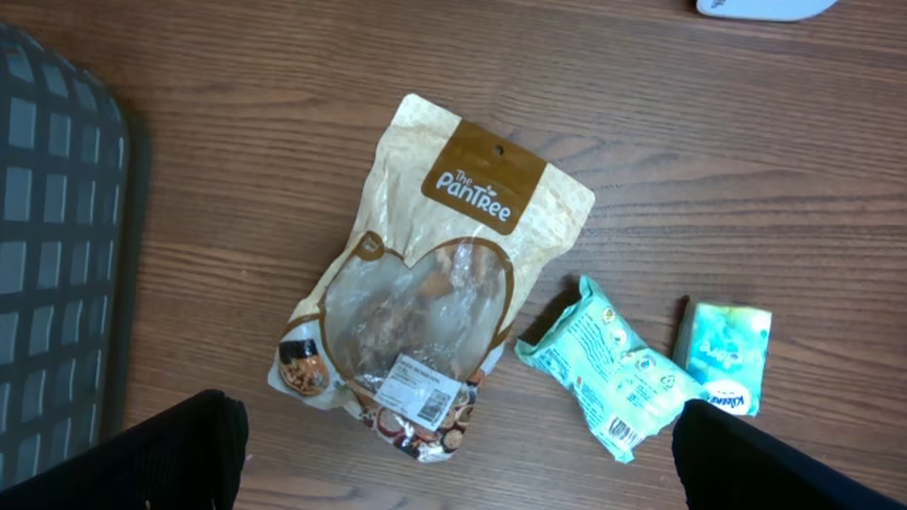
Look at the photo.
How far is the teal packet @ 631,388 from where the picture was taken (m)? 0.310 m.
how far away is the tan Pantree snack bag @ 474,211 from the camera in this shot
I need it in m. 0.305 m.
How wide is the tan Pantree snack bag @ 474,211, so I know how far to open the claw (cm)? 12.9 cm.
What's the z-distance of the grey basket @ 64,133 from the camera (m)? 0.249 m.
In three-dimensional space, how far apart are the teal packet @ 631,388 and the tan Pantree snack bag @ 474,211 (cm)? 16.0 cm.
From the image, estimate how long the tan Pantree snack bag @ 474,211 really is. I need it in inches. 8.5 in.
